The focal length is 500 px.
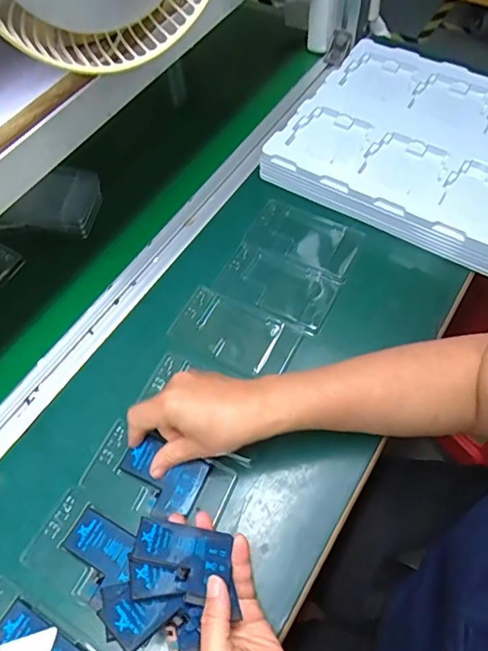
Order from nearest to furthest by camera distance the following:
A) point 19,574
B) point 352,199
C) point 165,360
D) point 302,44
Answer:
1. point 19,574
2. point 165,360
3. point 352,199
4. point 302,44

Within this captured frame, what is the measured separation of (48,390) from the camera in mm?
512

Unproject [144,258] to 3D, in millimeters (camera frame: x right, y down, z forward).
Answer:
(-119, -79, 592)

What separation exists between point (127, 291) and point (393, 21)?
2.027 m

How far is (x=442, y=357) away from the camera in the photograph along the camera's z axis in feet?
1.377

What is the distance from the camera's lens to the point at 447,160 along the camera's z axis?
0.601m

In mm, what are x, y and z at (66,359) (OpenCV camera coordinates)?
(-191, 37, 529)

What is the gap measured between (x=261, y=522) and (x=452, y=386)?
0.200m

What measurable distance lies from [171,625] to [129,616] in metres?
0.031

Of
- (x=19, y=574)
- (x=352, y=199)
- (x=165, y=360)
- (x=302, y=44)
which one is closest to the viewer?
(x=19, y=574)

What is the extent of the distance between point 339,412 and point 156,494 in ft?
0.586

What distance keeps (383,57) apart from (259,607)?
703mm

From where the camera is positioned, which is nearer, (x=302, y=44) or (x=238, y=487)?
(x=238, y=487)

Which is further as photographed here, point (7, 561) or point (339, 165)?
point (339, 165)

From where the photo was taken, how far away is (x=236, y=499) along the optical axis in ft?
1.464

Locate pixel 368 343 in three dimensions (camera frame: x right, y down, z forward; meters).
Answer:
(0.139, 0.020, 0.557)

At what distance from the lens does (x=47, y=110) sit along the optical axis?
0.391 metres

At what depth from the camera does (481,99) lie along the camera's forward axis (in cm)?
66.5

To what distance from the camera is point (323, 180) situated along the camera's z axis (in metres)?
0.594

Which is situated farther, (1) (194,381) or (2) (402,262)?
(2) (402,262)

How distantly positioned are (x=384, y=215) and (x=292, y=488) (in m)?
0.325

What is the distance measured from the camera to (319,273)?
56.4cm

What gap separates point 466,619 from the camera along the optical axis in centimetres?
28.1
